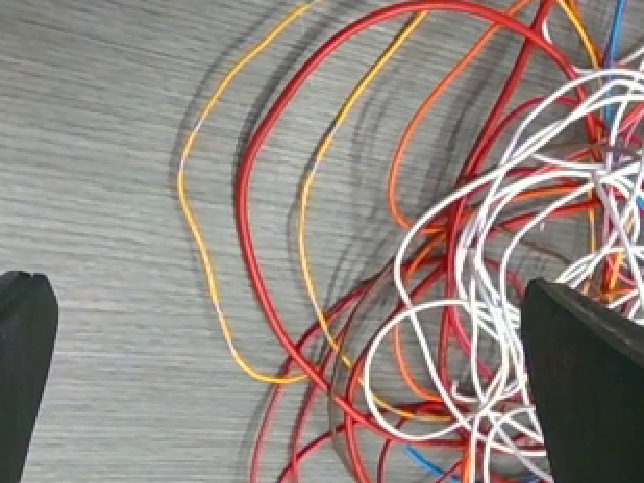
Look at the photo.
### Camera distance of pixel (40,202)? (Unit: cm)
Maybe 22.6 cm.

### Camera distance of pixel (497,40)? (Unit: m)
The depth is 0.260 m.

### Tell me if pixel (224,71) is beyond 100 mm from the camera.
Yes.

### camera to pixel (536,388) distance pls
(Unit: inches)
Looks like 5.6 in.

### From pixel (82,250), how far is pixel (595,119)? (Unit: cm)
That's roughly 17.2 cm.

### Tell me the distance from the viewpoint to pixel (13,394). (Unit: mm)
128 mm from the camera.

